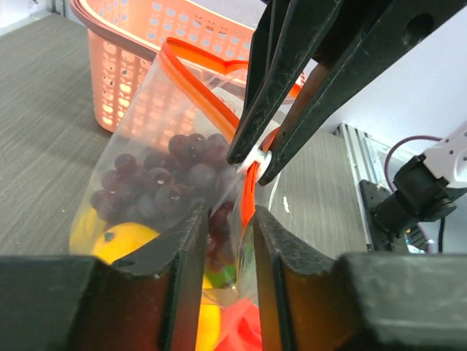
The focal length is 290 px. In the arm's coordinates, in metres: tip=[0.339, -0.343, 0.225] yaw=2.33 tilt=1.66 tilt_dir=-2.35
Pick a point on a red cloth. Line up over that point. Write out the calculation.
Red cloth: at (241, 332)
Going straight down, the gripper lands at: (229, 209)
Gap right in the picture ≈ 0.056 m
Gap up in the picture ≈ -0.015 m
Picture right, in the arm's axes = (cos(yaw), sin(yaw)) = (cos(2.33), sin(2.33)) = (-0.688, 0.725)
Picture up, in the arm's axes = (-sin(yaw), cos(yaw)) = (-0.725, -0.688)
Move = gap right × picture right + gap up × picture up = 0.056 × (-0.688, 0.725) + (-0.015) × (-0.725, -0.688) = (-0.028, 0.051) m
Target = tip + move = (0.339, -0.343) + (-0.028, 0.051) = (0.311, -0.292) m
Distance to move = √((-0.028)² + 0.051²) = 0.058 m
Already lined up (within 0.02 m)? 0.058 ≥ 0.02, so no
